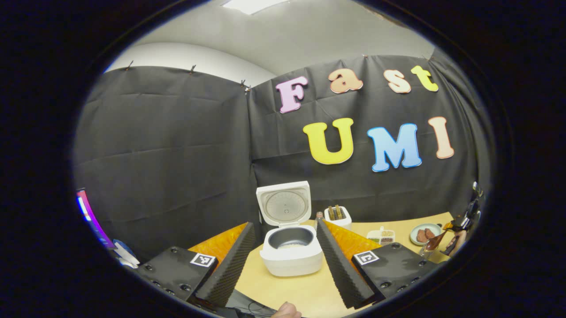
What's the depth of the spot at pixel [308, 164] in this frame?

103.2 centimeters.

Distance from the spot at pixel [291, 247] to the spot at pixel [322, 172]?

60.9 centimeters.

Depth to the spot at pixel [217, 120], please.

106.1 centimeters.

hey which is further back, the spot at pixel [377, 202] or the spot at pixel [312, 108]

The spot at pixel [312, 108].

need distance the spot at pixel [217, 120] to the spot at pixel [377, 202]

143.4 centimeters.

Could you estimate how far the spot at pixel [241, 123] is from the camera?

129.9 centimeters.

